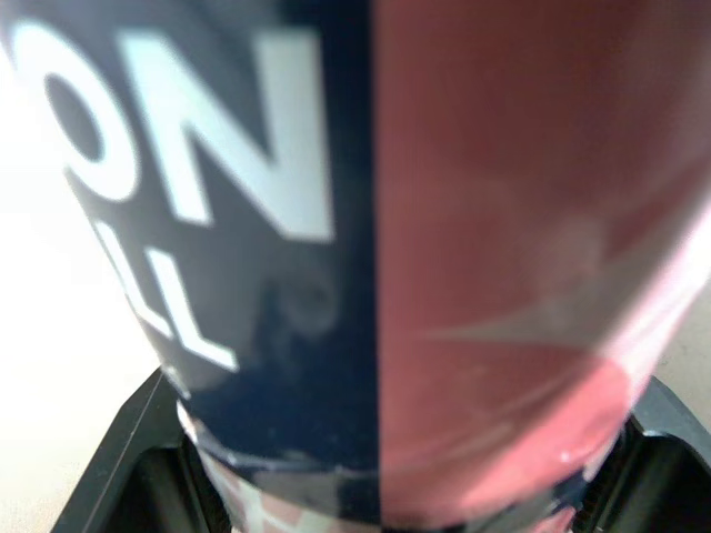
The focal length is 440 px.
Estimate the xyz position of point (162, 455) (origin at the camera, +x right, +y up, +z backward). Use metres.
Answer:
(-0.027, -0.027, -0.061)

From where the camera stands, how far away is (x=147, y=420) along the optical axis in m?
0.064

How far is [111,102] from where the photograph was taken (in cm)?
4.2

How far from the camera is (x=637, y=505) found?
6.3cm

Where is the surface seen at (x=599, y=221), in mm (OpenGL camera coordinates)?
(26, 5, -46)

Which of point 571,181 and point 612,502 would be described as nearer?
point 571,181

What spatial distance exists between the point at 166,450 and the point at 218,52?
5.2 cm

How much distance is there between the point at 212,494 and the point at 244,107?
0.058m

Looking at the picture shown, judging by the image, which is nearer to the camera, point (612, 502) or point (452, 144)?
point (452, 144)

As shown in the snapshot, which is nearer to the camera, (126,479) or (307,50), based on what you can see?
(307,50)

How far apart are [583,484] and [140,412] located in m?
0.067

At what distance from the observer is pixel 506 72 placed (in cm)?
3.7

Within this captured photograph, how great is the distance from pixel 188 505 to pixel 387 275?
51mm

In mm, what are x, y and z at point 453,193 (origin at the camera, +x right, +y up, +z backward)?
(9, 7, -40)

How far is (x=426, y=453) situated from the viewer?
0.054 metres

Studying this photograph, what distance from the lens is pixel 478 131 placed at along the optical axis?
3.9 centimetres

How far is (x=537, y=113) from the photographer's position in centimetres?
3.9

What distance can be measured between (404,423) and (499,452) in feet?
0.047

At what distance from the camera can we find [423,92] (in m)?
0.037

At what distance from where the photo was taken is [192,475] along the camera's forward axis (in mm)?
63

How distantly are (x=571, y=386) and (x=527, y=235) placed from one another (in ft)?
0.076
